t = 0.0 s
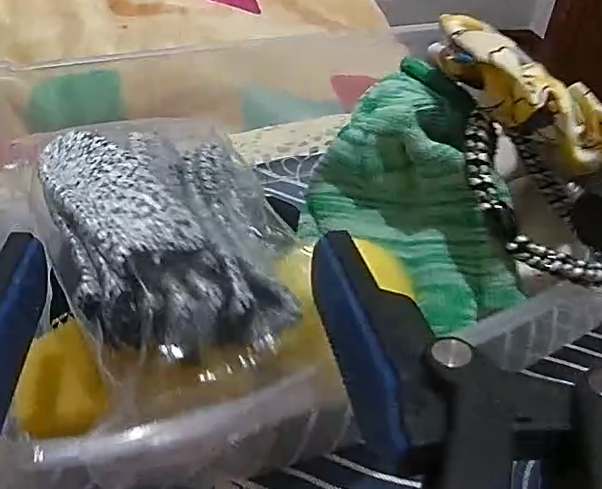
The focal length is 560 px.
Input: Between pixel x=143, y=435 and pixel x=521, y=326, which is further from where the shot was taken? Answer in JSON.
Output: {"result": "pixel x=521, y=326"}
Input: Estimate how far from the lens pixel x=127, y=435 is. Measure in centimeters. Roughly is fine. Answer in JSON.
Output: {"result_cm": 11}
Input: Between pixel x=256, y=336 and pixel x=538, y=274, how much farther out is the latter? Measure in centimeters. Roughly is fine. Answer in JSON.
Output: {"result_cm": 3}
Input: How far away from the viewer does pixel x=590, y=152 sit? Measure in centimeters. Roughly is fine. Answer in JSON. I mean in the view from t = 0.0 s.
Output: {"result_cm": 15}
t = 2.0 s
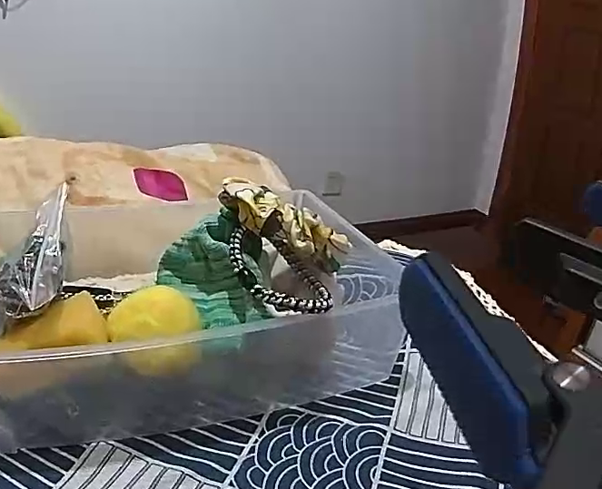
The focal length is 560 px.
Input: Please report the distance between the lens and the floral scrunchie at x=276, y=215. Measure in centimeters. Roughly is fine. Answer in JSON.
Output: {"result_cm": 30}
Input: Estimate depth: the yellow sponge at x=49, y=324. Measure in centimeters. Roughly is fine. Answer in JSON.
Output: {"result_cm": 25}
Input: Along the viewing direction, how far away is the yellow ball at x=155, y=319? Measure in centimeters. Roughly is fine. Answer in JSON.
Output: {"result_cm": 27}
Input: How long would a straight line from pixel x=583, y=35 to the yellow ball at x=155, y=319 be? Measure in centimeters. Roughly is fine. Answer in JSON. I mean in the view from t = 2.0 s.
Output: {"result_cm": 218}
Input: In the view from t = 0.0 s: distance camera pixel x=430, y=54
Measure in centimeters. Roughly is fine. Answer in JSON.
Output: {"result_cm": 16}
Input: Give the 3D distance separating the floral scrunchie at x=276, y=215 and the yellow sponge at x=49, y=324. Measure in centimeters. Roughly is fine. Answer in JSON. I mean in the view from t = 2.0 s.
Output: {"result_cm": 13}
